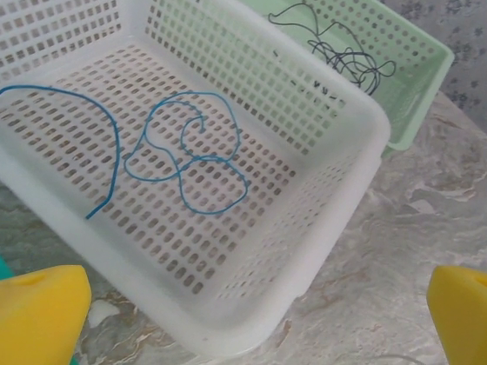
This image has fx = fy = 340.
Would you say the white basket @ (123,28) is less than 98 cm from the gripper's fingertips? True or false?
true
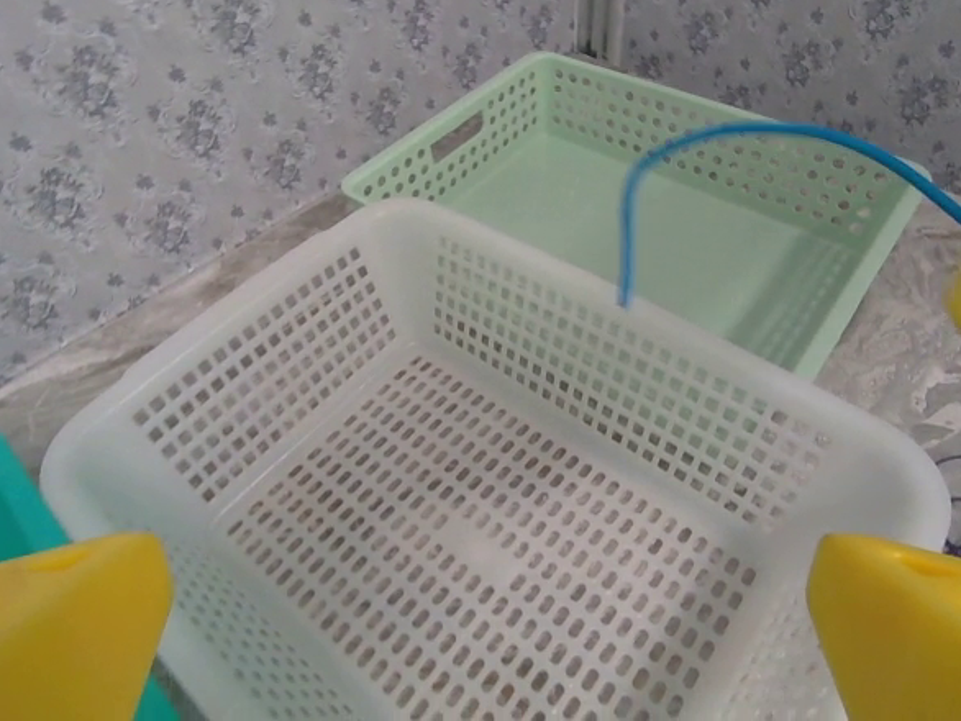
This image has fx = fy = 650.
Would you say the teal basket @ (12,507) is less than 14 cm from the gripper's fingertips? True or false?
false
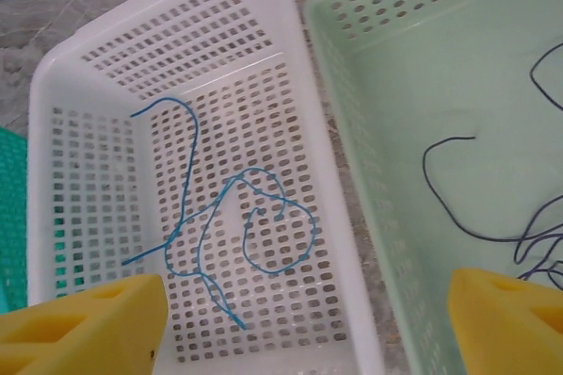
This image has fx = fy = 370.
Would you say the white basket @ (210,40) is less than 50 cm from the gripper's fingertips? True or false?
true
